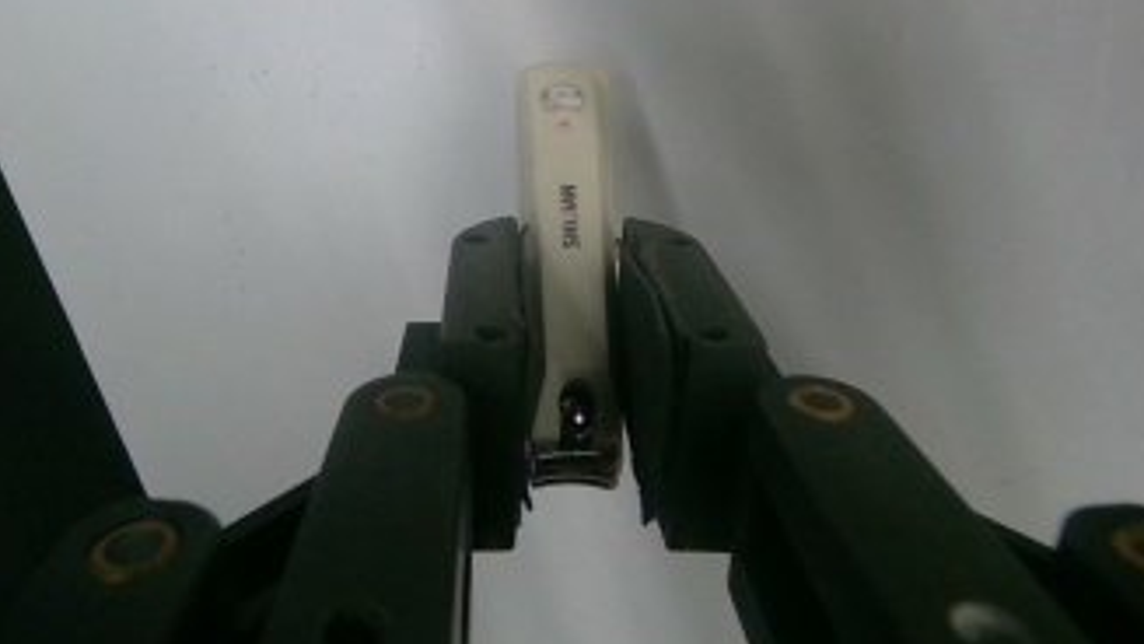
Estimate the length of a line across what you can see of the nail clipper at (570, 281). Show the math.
Real span ≈ 5.5 cm
Opposite edges: (561, 63), (579, 479)
Span in the image = √((579 - 561)² + (479 - 63)²) = 416 px
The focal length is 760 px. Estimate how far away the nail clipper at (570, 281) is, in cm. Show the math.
Depth = focal length × real span / span in the image = 760 × 5.5 / 416 = 10.0 cm
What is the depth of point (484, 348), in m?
0.076
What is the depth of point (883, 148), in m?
0.153
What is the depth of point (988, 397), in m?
0.154
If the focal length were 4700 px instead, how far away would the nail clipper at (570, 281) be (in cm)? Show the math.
Depth = focal length × real span / span in the image = 4700 × 5.5 / 416 = 62.1 cm
